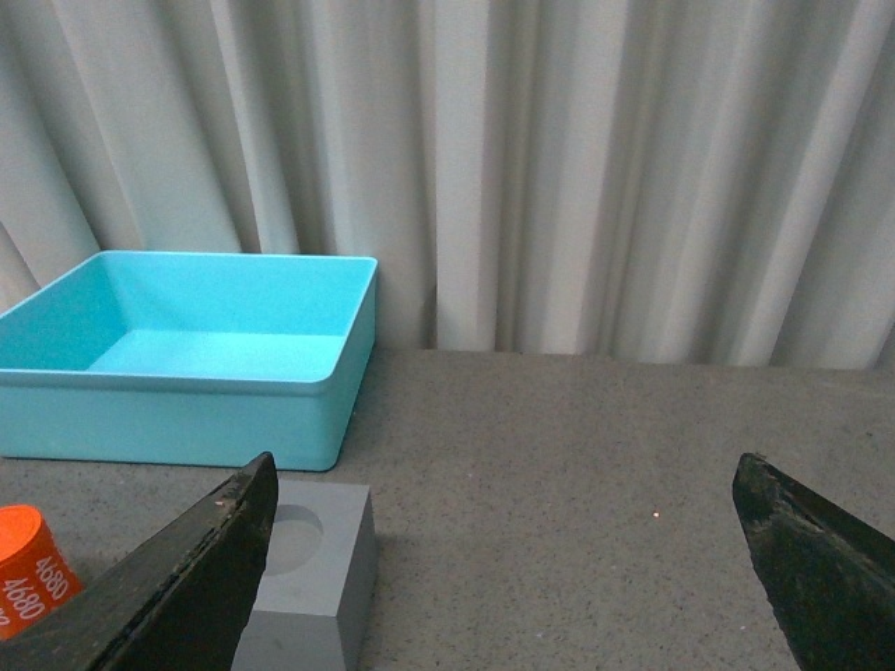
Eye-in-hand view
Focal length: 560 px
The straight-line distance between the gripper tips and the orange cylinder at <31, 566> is 13.5 in.
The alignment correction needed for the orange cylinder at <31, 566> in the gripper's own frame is 9.7 in to the left and 7.8 in down.
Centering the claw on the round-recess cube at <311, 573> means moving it 3.3 in to the left and 7.4 in down.
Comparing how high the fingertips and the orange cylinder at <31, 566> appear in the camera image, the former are higher.
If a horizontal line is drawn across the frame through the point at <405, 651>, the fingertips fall above it.
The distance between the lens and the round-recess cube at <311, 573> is 11.8 in.
